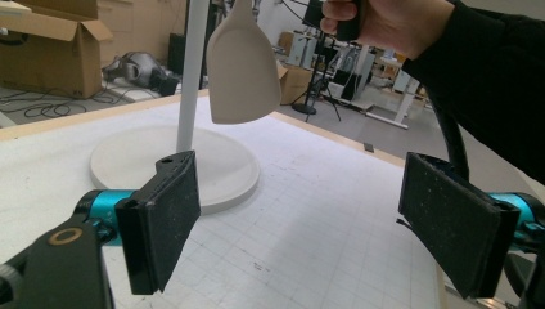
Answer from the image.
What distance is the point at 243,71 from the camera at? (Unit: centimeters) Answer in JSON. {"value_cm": 27.2}
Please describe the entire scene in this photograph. A two-jawed gripper with black pads and teal parts extends over a white table marked with a faint grid. A beige spatula-like utensil hangs beside a white stand with a round base, and a person's hand in a dark sleeve reaches in from the upper right. Behind the table is a cluttered room with cardboard boxes, cables and assorted equipment.
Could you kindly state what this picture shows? The picture shows a gripper's open jaws above a white table, with a hanging beige spatula, a white round-based stand and a person's hand in view.
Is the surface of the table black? No, the surface of the table is white.
